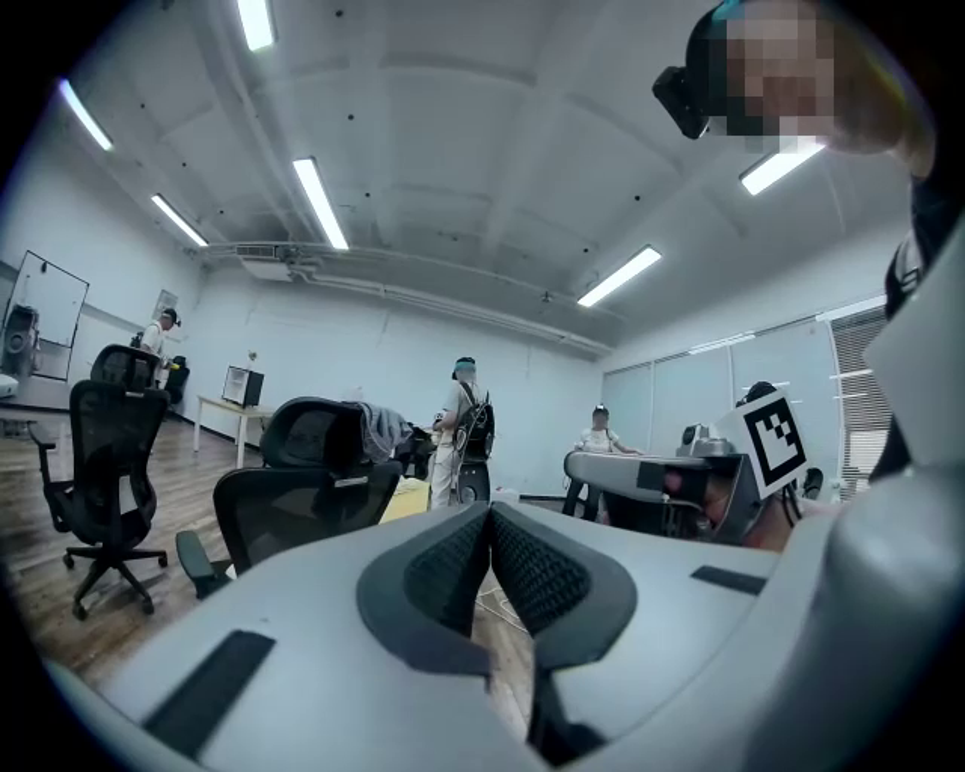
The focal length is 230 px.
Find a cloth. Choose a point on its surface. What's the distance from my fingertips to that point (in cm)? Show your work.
Where the fingertips would meet: pixel (500, 492), depth ~ 11.0 cm
Cloth: pixel (386, 430), depth ~ 46.4 cm
Ahead = object depth - fingertip depth = 46.4 - 11.0 = 35.4 cm
Right of the fingertips ~ -22.0 cm
Down from the fingertips ~ 3.8 cm
Distance = sqrt(ahead**2 + right**2 + down**2) = sqrt(35.4**2 + (-22.0)**2 + 3.8**2) = 41.9 cm
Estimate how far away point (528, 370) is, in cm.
387.1
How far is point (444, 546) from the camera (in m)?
0.071
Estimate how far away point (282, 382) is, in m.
2.935
